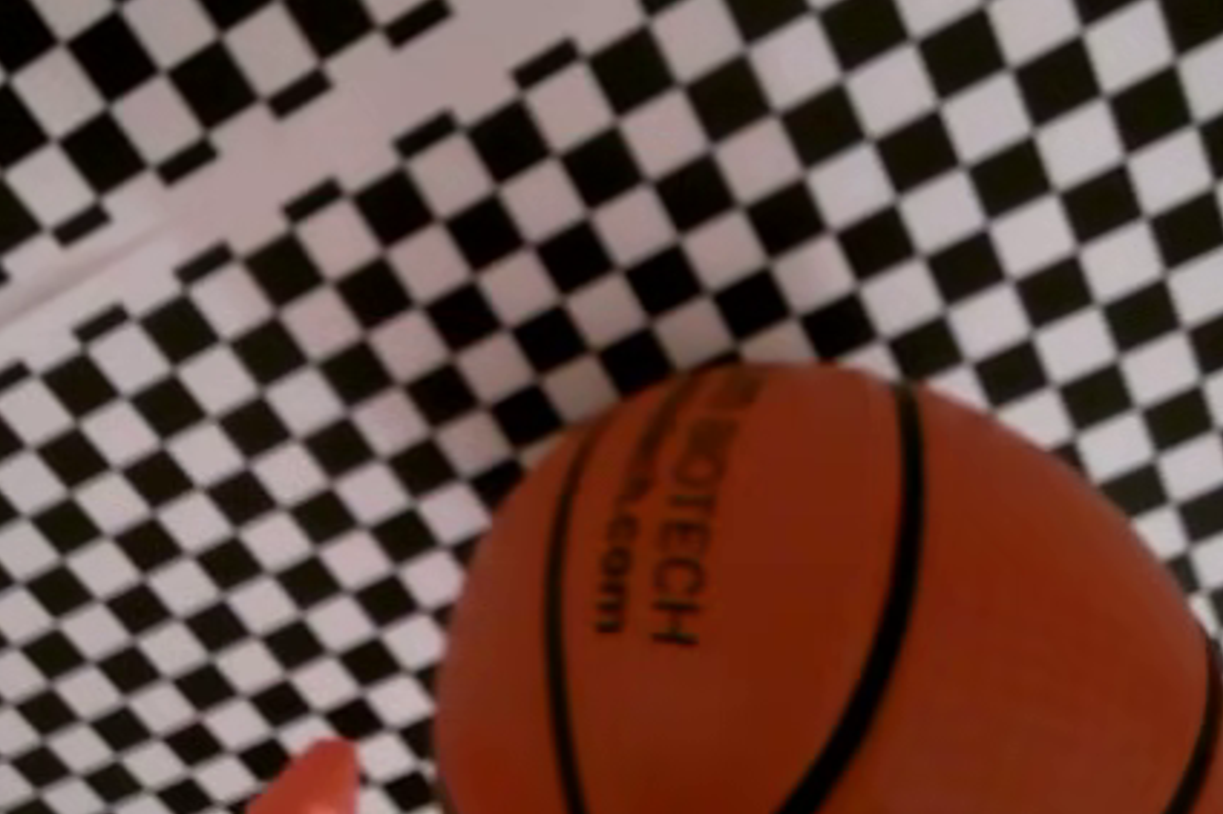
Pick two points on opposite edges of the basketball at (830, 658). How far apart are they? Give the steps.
True span ≈ 5.0 cm
Edge pixels: (447, 658), (1218, 658)
Apparent span = 1218 - 447 = 771 px
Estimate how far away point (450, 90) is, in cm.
9.1
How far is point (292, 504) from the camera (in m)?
0.11
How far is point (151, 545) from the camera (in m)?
0.11
